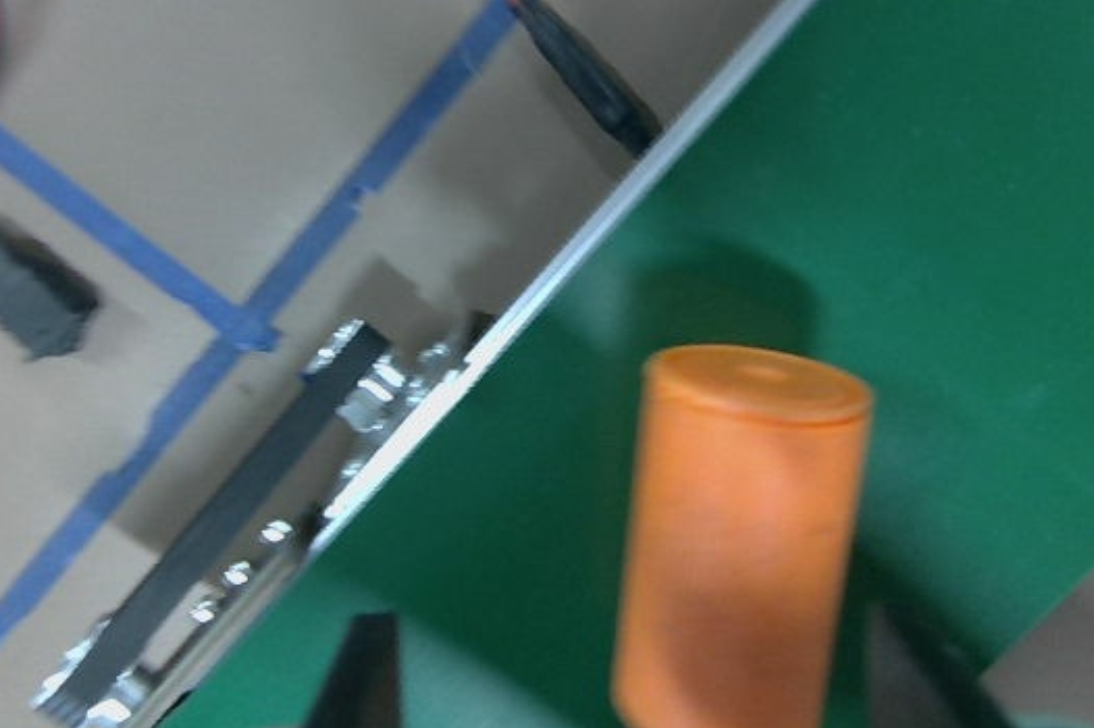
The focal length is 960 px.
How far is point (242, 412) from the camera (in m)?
0.291
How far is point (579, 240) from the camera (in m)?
0.217
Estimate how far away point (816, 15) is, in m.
0.205
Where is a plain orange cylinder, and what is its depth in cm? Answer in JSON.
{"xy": [753, 433], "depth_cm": 18.7}
